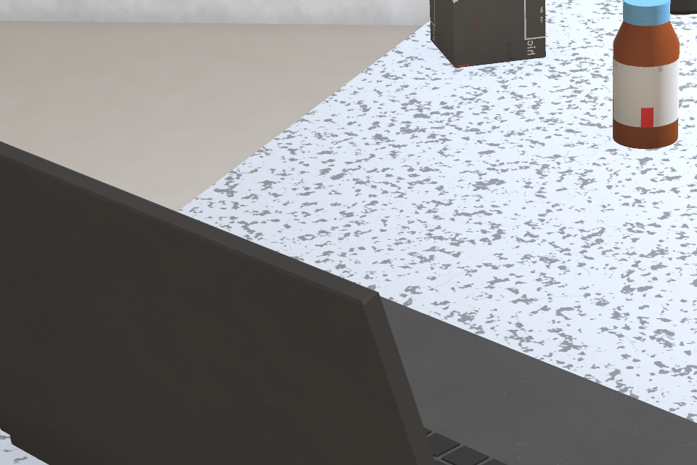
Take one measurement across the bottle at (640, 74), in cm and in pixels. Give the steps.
True size ≈ 4.2 cm
Endpoints: (613, 74), (679, 74)
Apparent size = 679 − 613 = 66 px
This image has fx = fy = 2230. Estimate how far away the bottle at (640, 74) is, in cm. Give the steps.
Depth = focal length × true size ÷ apparent size = 2230 × 4.2 ÷ 66 = 141.9 cm
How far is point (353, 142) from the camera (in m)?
1.479
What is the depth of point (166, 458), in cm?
97.9
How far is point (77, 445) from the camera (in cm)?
104.9
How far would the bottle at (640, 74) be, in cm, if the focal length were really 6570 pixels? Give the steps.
Depth = focal length × true size ÷ apparent size = 6570 × 4.2 ÷ 66 = 418.1 cm
